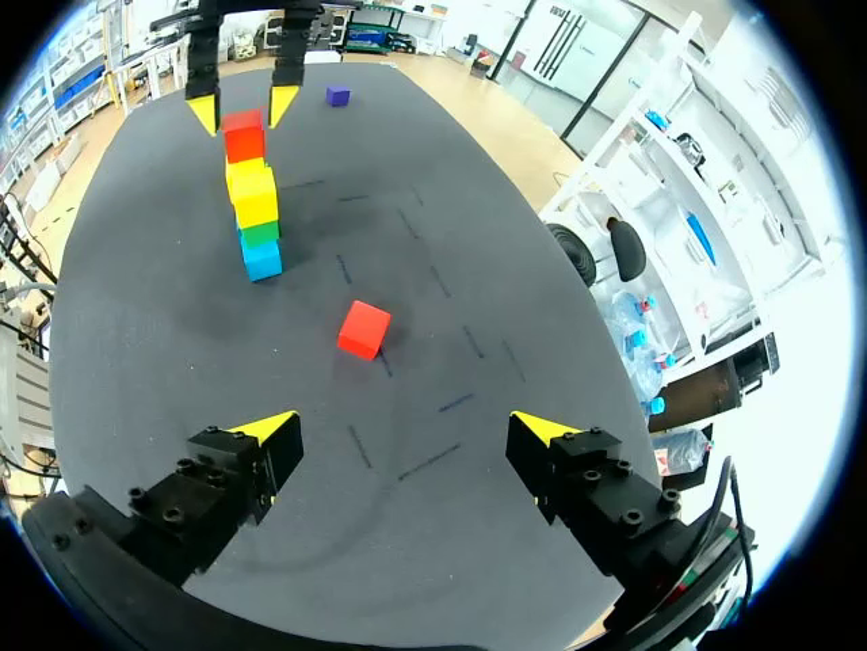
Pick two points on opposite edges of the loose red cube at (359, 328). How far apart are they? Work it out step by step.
Actual size ≈ 3.2 cm
Edge pixels: (343, 322), (384, 339)
Apparent size = √((384 - 343)² + (339 - 322)²) = 44 px
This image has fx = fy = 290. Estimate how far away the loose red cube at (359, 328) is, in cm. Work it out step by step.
Distance from the camera = focal length × actual size / apparent size = 290 × 3.2 / 44 = 21.1 cm
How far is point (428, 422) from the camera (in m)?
0.216
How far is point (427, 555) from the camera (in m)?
0.168
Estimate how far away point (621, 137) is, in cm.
95.0
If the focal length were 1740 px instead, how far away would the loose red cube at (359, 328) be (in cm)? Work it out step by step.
Distance from the camera = focal length × actual size / apparent size = 1740 × 3.2 / 44 = 126.5 cm
